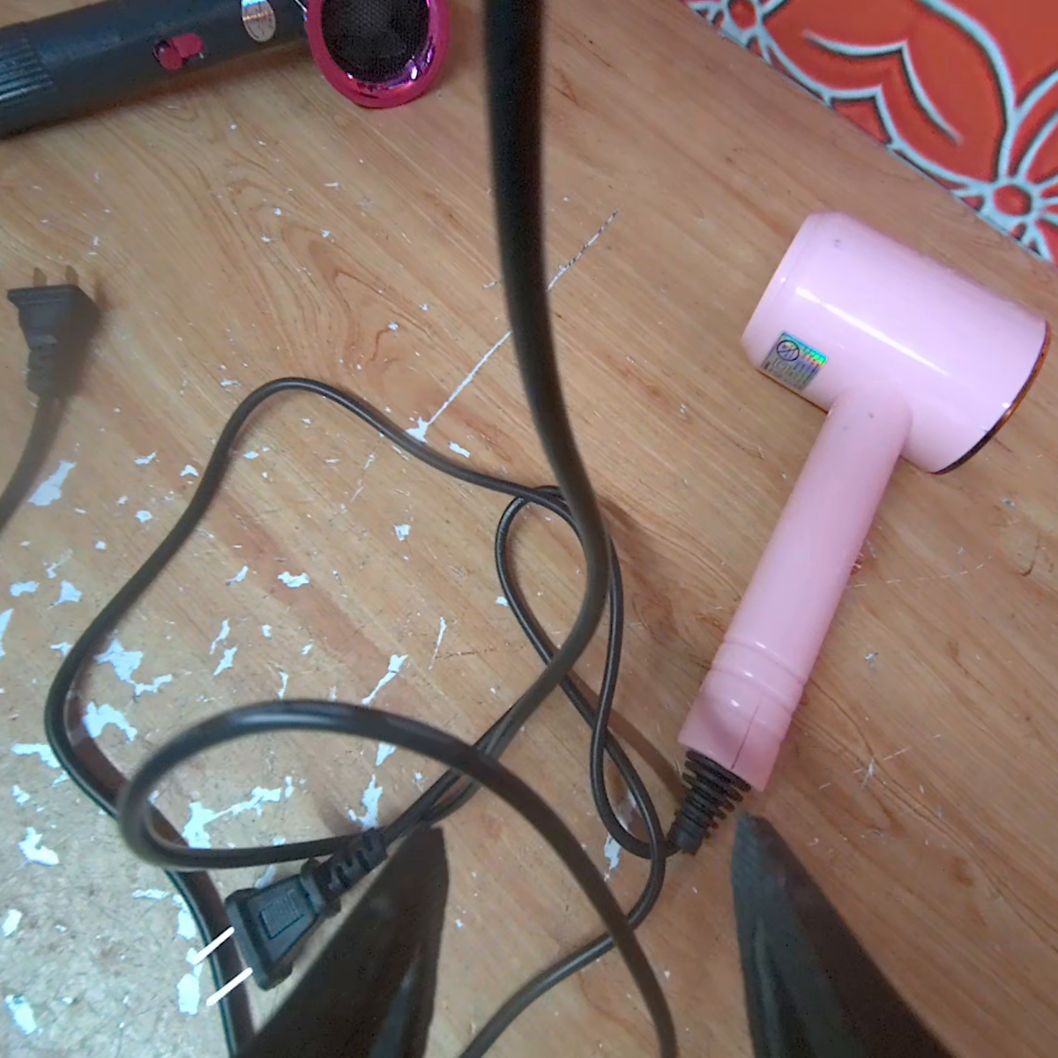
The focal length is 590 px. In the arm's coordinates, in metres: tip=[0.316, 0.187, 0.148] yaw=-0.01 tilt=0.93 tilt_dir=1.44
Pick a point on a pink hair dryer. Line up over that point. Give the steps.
Pink hair dryer: at (872, 332)
Where the gripper would land: (536, 839)
Gap right in the picture: about 0.130 m
Gap up in the picture: about 0.182 m
Picture right, in the arm's axes = (cos(yaw), sin(yaw)) = (cos(-0.01), sin(-0.01)) = (1.000, -0.010)
Picture up, in the arm's axes = (-sin(yaw), cos(yaw)) = (0.010, 1.000)
Move = gap right * picture right + gap up * picture up = 0.130 * (1.000, -0.010) + 0.182 * (0.010, 1.000) = (0.132, 0.181) m
New position = tip + move = (0.316, 0.187) + (0.132, 0.181) = (0.448, 0.368) m
Distance to move = sqrt(0.132^2 + 0.181^2) = 0.224 m
Lined up to begin with (within 0.02 m)? 0.224 >= 0.02, so no
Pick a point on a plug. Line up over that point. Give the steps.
Plug: at (55, 310)
Where the gripper would land: (536, 839)
Gap right in the picture: about -0.213 m
Gap up in the picture: about 0.184 m
Picture right, in the arm's axes = (cos(yaw), sin(yaw)) = (cos(-0.01), sin(-0.01)) = (1.000, -0.010)
Picture up, in the arm's axes = (-sin(yaw), cos(yaw)) = (0.010, 1.000)
Move = gap right * picture right + gap up * picture up = -0.213 * (1.000, -0.010) + 0.184 * (0.010, 1.000) = (-0.211, 0.186) m
New position = tip + move = (0.316, 0.187) + (-0.211, 0.186) = (0.105, 0.373) m
Distance to move = sqrt((-0.211)^2 + 0.186^2) = 0.281 m
Lined up to begin with (within 0.02 m)? 0.281 >= 0.02, so no
